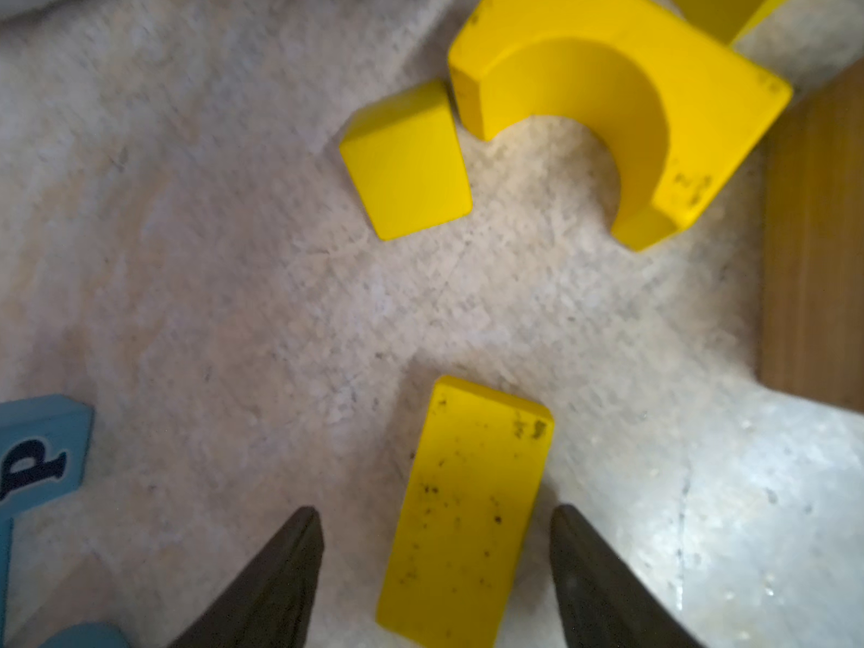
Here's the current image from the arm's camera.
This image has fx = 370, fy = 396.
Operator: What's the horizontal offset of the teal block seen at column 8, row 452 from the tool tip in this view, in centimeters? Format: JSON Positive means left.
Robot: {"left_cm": 12.3}
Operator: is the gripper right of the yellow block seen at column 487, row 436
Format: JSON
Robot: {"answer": false}
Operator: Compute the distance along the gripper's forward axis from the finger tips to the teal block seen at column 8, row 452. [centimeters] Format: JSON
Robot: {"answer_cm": 1.6}
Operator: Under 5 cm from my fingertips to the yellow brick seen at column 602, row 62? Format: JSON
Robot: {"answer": false}
